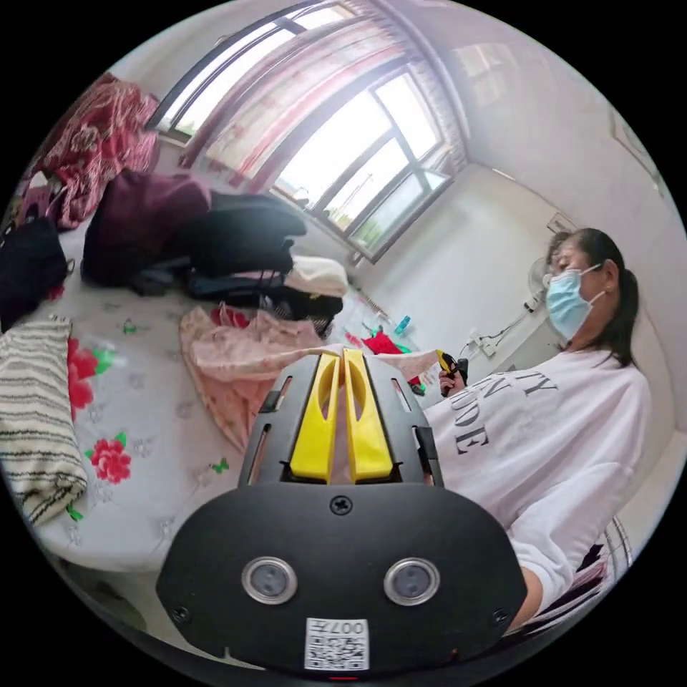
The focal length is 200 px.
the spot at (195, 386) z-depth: 0.40m
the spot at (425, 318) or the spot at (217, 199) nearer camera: The spot at (217, 199)
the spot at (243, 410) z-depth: 0.45m
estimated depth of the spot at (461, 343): 2.12m
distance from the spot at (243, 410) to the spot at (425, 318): 2.35m
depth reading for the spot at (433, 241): 2.28m
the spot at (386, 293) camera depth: 2.64m
